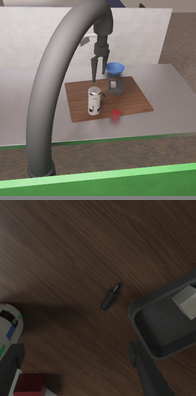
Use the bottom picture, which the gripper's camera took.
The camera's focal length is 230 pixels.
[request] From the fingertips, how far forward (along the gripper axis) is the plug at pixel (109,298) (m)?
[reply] Approximately 0.118 metres
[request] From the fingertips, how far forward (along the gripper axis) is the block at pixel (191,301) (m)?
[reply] Approximately 0.103 metres
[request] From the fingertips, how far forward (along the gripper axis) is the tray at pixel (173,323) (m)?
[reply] Approximately 0.127 metres
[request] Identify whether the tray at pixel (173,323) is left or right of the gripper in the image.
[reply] Right
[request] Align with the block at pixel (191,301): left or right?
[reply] Right
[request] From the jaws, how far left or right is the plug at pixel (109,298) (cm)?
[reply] 3.9 centimetres to the right
